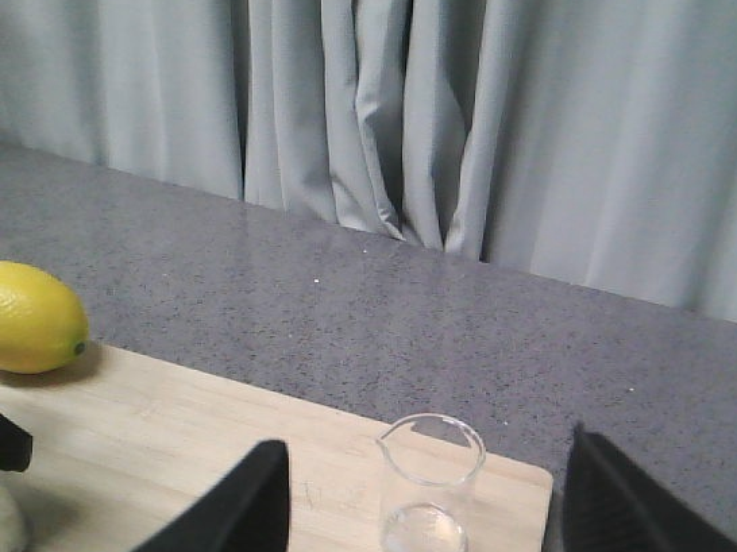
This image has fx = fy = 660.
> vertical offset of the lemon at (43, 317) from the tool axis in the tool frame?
Down 2.9 in
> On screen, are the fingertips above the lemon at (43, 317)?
No
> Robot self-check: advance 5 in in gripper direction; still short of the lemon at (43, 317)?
Yes
